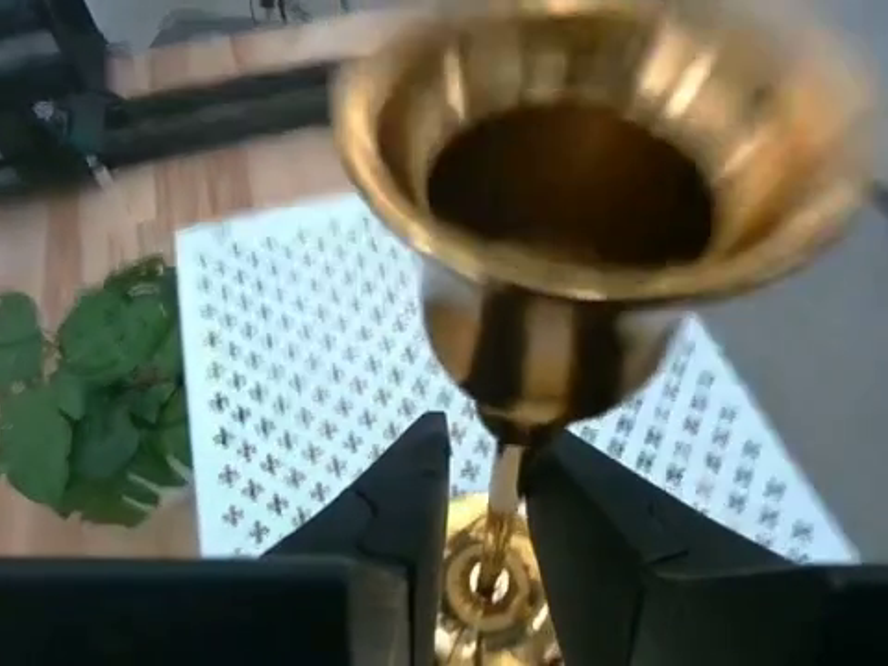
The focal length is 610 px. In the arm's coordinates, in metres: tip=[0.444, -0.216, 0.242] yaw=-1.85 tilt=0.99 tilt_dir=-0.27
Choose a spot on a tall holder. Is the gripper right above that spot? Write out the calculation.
Tall holder: pixel (604, 148)
Where the gripper would land: (464, 593)
Offset right in the picture: about 0.016 m
Offset up in the picture: about 0.025 m
Picture right, in the arm's axes = (cos(yaw), sin(yaw)) = (cos(-1.85), sin(-1.85)) = (-0.276, -0.961)
Picture up, in the arm's axes = (-sin(yaw), cos(yaw)) = (0.961, -0.276)
Move = offset right * picture right + offset up * picture up = 0.016 * (-0.276, -0.961) + 0.025 * (0.961, -0.276) = (0.020, -0.022) m
Target = tip + move = (0.444, -0.216) + (0.020, -0.022) = (0.464, -0.238) m
Distance to move = sqrt(0.020^2 + (-0.022)^2) = 0.030 m
Lined up (within 0.02 m)? 0.030 >= 0.02, so no
